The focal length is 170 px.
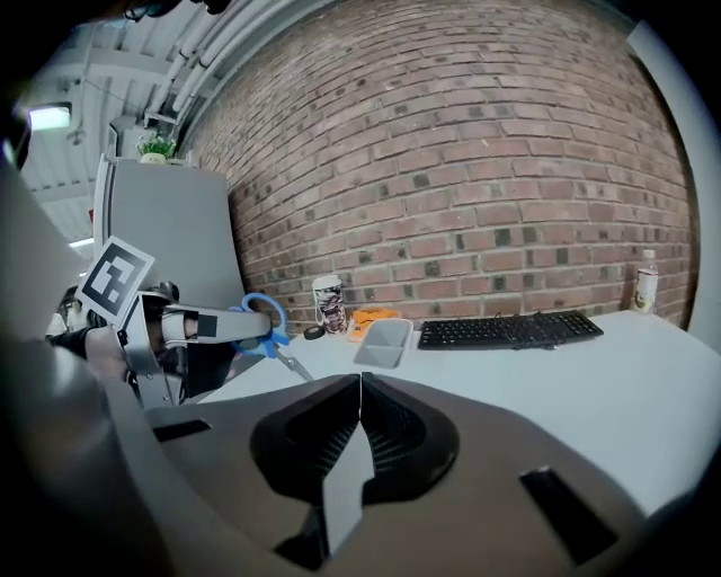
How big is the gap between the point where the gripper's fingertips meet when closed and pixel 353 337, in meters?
0.367

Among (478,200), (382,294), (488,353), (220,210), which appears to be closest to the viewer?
(488,353)

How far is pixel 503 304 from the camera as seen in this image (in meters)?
0.379

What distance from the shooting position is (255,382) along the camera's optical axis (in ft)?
1.114

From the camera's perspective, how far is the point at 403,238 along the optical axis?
0.444m

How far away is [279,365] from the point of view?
404mm

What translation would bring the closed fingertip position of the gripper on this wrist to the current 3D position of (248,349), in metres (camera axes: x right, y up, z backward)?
(-0.118, -0.014, -0.056)

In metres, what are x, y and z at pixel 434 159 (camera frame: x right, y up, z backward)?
(0.188, 0.336, -0.358)

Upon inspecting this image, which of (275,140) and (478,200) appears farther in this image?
(275,140)

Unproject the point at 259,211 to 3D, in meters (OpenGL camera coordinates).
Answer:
(-0.433, 0.334, -0.626)

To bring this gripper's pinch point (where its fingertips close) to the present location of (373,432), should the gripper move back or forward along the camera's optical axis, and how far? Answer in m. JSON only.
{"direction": "back", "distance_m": 0.020}

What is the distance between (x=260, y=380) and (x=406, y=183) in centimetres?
62.1

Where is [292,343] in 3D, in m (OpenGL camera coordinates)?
(-0.231, -0.179, -0.533)

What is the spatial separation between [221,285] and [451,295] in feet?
2.760

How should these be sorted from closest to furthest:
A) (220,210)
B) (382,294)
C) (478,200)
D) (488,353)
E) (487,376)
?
(487,376) → (488,353) → (478,200) → (382,294) → (220,210)

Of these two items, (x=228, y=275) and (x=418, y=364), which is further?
(x=228, y=275)

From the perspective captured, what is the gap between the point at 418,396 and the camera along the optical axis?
7.4 cm

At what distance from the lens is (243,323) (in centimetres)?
14.5

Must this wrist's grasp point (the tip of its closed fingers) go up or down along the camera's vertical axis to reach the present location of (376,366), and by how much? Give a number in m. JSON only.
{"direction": "down", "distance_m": 0.068}

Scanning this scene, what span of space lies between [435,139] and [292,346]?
0.728 m

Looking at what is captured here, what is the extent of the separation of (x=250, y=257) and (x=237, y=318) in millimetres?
727

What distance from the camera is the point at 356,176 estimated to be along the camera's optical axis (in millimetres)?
446

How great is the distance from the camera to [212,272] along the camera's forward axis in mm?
558

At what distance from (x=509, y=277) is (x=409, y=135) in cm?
46.2

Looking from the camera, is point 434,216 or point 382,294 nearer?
point 434,216

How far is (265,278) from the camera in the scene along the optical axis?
0.706 metres

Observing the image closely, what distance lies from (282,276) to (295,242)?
0.527 ft
